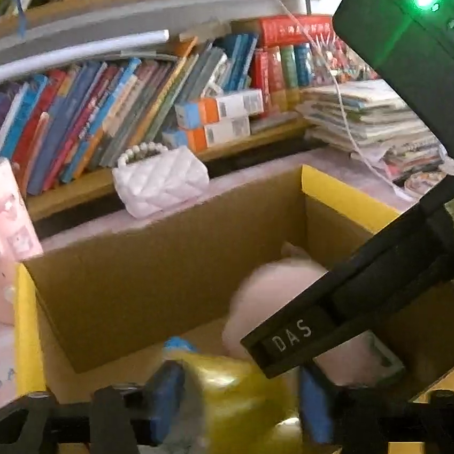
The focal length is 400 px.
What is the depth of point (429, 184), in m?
0.54
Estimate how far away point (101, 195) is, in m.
0.60
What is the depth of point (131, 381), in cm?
31.2
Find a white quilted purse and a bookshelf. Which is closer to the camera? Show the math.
White quilted purse: pixel (152, 184), depth: about 53.9 cm
Bookshelf: pixel (95, 184), depth: about 60.4 cm
Comparison: 53.9 < 60.4
Answer: white quilted purse
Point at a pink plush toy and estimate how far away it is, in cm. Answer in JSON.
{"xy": [246, 305], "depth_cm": 27.1}
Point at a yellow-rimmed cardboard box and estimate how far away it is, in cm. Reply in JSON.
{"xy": [101, 302], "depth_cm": 29.7}
